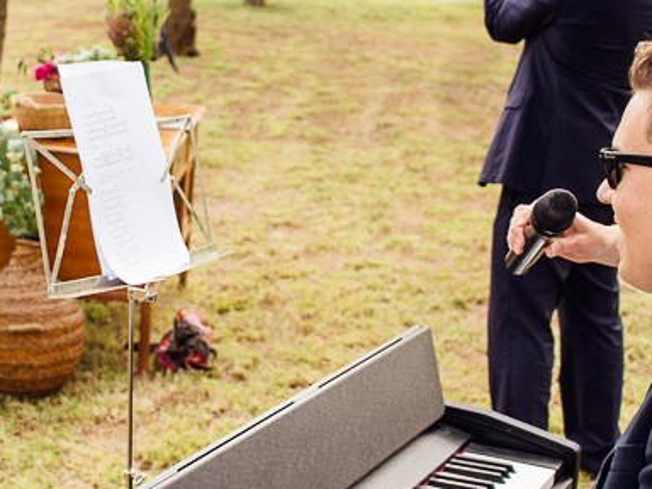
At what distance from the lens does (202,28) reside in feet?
61.3

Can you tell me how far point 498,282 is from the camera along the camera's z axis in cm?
476

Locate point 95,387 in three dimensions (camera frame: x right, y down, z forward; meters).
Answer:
(-1.05, 0.66, 5.77)

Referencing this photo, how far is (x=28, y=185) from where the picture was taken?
19.1 feet

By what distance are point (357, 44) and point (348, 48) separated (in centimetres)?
39

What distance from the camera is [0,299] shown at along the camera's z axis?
544 cm

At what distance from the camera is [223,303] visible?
711cm

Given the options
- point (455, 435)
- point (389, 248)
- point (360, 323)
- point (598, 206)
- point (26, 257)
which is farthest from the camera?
point (389, 248)

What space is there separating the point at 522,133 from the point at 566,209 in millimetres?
1930

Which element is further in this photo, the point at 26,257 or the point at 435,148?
the point at 435,148

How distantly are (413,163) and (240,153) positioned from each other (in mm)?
1522

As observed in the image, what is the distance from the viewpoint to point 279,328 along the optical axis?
22.3ft

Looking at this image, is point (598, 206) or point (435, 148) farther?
point (435, 148)

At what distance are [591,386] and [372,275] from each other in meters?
3.01

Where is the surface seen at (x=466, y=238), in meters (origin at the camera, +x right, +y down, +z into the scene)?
(0.96, -0.04, 8.84)

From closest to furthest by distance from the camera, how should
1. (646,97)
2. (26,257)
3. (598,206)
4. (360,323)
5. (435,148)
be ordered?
1. (646,97)
2. (598,206)
3. (26,257)
4. (360,323)
5. (435,148)

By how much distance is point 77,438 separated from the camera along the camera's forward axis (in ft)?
17.1

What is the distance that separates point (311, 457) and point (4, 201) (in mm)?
3601

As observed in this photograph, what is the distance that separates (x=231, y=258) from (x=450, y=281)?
1368 millimetres

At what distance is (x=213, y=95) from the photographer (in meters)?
13.7

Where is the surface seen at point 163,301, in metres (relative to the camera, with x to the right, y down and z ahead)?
(-0.90, 0.32, 7.03)

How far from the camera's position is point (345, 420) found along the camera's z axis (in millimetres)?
2802

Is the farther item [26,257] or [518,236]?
[26,257]
